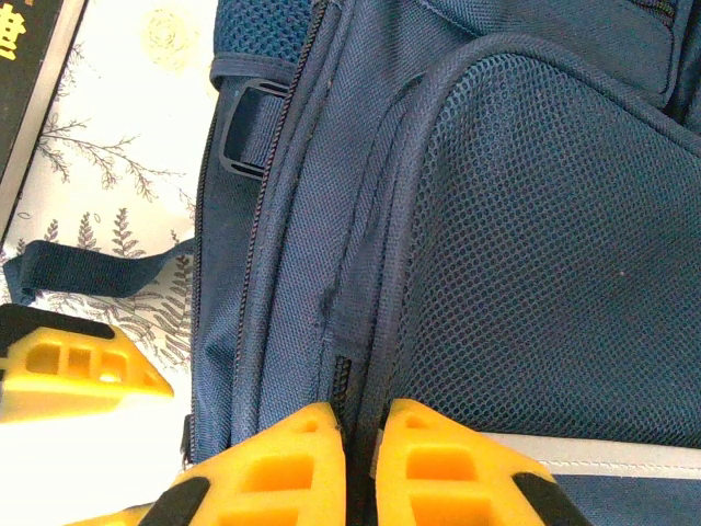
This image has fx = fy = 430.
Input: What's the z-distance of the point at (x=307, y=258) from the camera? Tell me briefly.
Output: About 10.1 cm from the camera.
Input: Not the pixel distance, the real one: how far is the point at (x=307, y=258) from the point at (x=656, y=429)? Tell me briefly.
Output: 11.0 cm
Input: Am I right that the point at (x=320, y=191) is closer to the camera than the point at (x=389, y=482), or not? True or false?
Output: false
